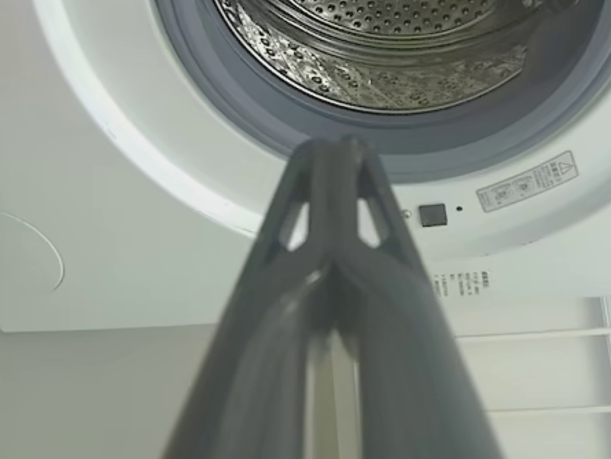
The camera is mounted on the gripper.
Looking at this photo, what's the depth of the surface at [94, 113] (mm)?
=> About 523 mm
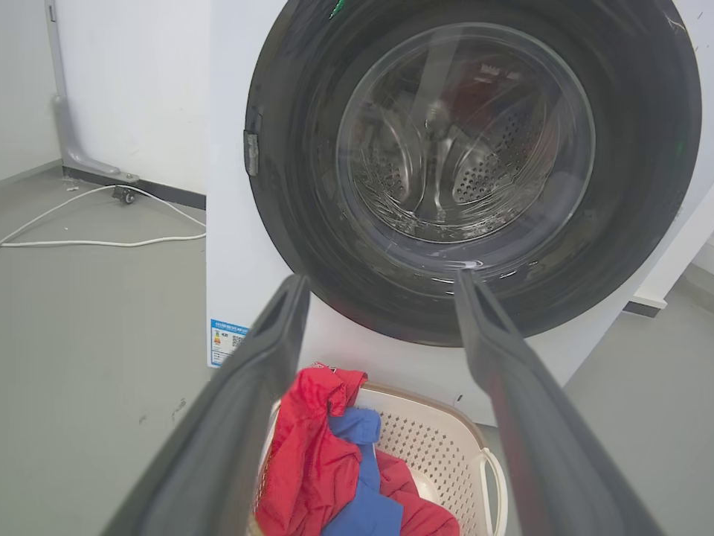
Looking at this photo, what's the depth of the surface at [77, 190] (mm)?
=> About 1144 mm
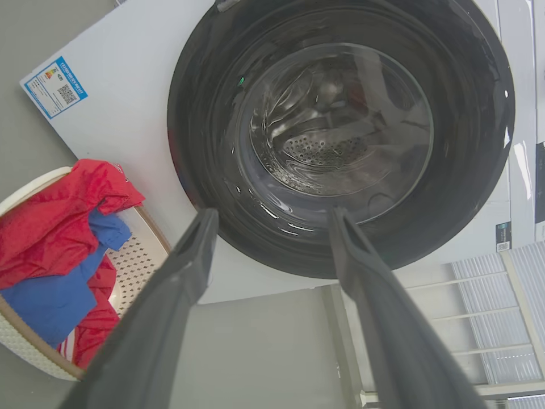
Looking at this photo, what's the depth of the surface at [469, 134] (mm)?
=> About 356 mm
